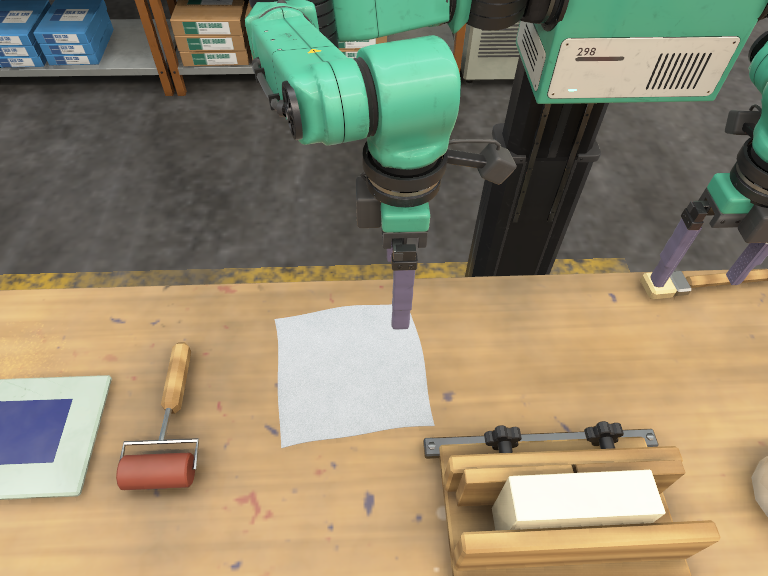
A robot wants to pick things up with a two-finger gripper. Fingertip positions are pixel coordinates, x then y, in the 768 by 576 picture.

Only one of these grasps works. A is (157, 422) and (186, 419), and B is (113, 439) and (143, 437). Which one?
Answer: A

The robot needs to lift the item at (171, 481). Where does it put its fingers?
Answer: [[155, 416], [189, 414]]

